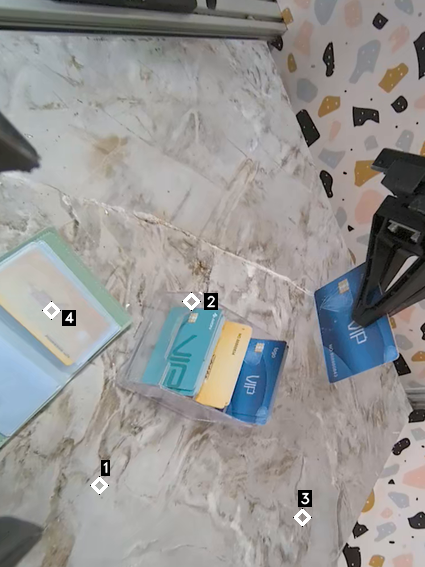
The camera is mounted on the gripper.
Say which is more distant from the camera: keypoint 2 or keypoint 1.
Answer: keypoint 2
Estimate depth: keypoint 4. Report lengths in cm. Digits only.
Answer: 31.8
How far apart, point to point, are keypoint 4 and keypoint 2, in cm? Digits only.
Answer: 14.6
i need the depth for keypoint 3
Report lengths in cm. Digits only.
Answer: 46.3
